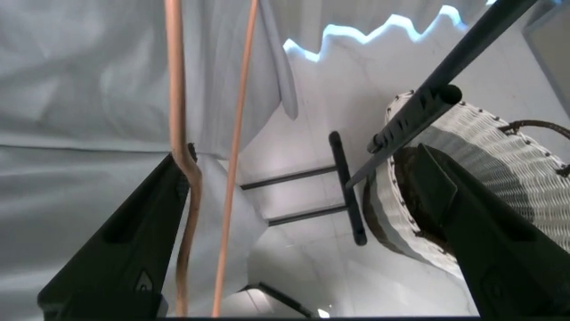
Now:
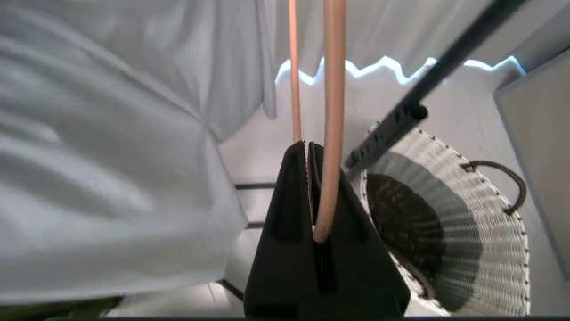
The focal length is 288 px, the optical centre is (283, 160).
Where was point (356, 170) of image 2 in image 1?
[381, 157]
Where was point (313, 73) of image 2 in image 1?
[317, 49]
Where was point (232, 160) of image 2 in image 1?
[249, 157]
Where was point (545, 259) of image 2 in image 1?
out of view
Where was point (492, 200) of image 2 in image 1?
[541, 161]
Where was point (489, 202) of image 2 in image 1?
[537, 164]
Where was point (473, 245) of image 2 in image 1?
[522, 210]
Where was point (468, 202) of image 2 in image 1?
[511, 166]
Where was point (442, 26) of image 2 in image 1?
out of view
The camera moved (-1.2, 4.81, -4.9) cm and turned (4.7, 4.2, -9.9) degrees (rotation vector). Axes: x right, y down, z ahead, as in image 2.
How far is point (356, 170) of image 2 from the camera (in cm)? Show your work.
Same point in image 1: (381, 157)
Lens distortion: small
Without the rotation = (381, 157) rotated by (-4.7, -4.2, 9.9) degrees = (356, 195)
Shift in y = 195 - 170 = 25 px
Pixels from centre = 195 - 160 = 35 px
Depth = (focal length * move down - pixels from centre * move ahead) / shift = (288 * 4.81 - 35 * (-4.9)) / 25 = (1385.28 - (-171.5)) / 25 = 1556.78 / 25 = 62.3 cm
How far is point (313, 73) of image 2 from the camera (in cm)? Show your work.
Same point in image 1: (317, 49)
Lens distortion: small
Without the rotation = (317, 49) rotated by (-4.7, -4.2, 9.9) degrees = (311, 81)
Shift in y = 81 - 73 = 8 px, too small to triangulate
Estimated depth: about 125.4 cm
